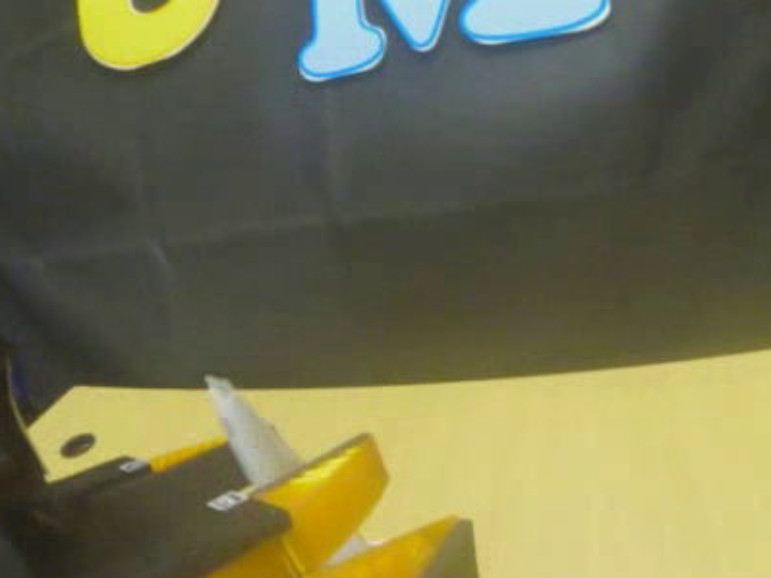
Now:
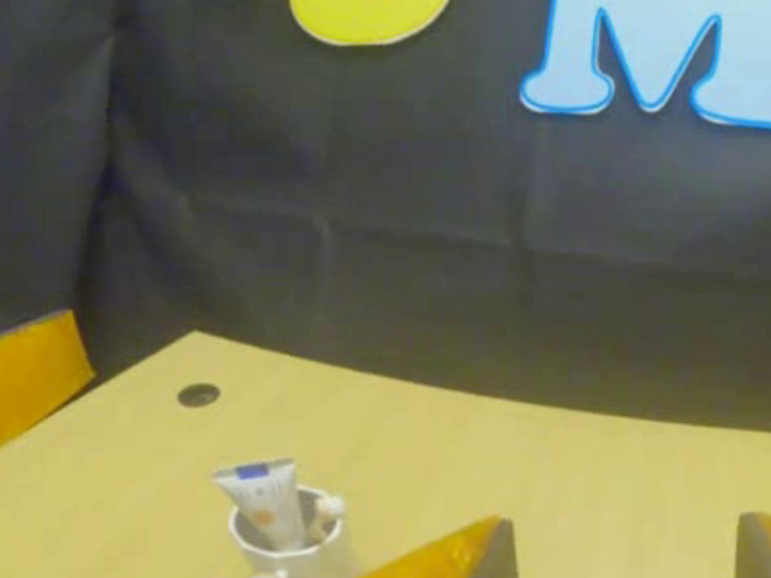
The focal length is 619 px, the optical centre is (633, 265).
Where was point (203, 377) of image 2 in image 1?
[80, 428]
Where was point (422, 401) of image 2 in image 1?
[276, 407]
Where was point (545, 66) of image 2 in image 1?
[317, 34]
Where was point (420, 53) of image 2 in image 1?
[204, 55]
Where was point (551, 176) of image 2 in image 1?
[344, 143]
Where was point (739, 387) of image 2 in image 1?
[600, 324]
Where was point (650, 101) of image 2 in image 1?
[422, 40]
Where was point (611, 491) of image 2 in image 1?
[468, 464]
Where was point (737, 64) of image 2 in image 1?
out of view
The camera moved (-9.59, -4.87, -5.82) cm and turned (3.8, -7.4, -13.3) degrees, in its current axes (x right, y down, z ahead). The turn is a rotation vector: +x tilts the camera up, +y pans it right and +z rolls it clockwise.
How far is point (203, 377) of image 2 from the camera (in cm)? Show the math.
In image 1: (80, 428)
Lens distortion: too large to triangulate
Estimated depth: about 60.7 cm
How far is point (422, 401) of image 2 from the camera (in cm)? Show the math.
In image 1: (276, 407)
Lens distortion: too large to triangulate
Estimated depth: about 64.8 cm
